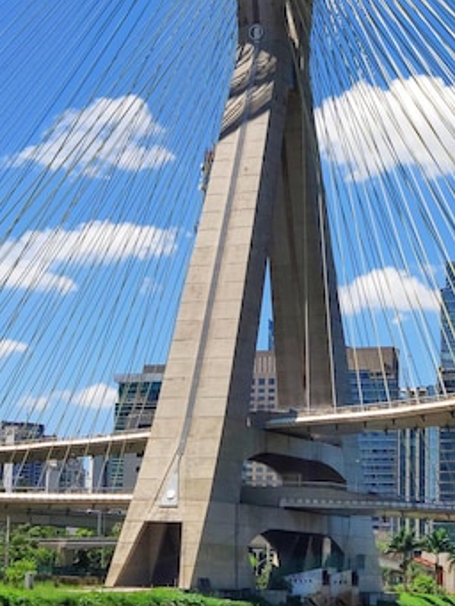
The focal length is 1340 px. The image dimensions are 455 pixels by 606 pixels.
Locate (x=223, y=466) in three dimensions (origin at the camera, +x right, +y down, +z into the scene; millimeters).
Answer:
(-125, 4913, 40693)

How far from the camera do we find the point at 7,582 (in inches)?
1847

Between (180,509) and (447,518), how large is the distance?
15.6 m

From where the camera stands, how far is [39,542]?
7729cm

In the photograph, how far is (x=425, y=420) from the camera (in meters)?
42.6

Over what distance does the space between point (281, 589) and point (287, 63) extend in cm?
1779

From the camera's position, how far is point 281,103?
4411 cm

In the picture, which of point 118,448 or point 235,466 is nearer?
point 235,466

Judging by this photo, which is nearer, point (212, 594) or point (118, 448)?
point (212, 594)

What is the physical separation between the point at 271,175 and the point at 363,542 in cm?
1655

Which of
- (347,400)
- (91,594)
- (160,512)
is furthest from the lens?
(347,400)

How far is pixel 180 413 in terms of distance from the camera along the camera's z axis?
4133cm

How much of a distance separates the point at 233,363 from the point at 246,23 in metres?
11.5

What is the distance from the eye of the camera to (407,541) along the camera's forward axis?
3113 inches

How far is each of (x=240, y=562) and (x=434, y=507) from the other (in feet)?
33.8

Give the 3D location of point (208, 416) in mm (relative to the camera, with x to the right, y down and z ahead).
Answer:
(-558, 3434, 40836)

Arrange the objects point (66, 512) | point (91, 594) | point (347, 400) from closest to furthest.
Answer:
point (91, 594), point (347, 400), point (66, 512)

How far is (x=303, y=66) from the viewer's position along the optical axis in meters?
45.1

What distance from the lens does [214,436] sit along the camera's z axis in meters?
40.5

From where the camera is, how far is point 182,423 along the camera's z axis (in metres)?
41.1

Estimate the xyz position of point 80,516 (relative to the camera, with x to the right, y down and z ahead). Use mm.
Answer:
(-7470, 10861, 69429)

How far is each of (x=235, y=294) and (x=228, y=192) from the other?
3.55 m

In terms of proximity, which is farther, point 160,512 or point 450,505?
point 450,505
